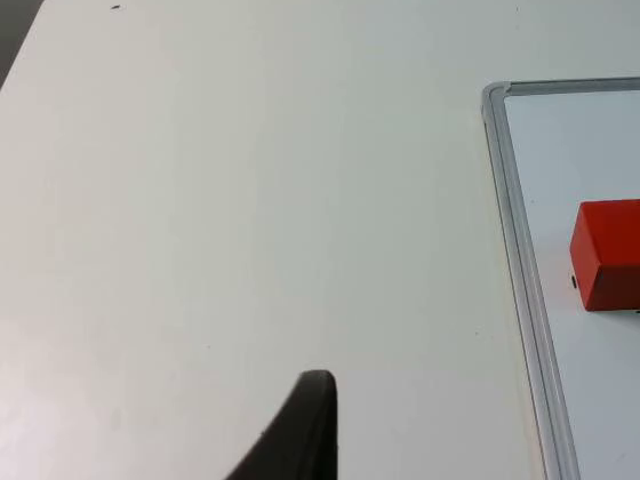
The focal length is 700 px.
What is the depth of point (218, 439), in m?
0.40
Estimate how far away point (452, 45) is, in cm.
65.3
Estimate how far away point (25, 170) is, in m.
0.56
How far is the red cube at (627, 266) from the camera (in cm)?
43.5
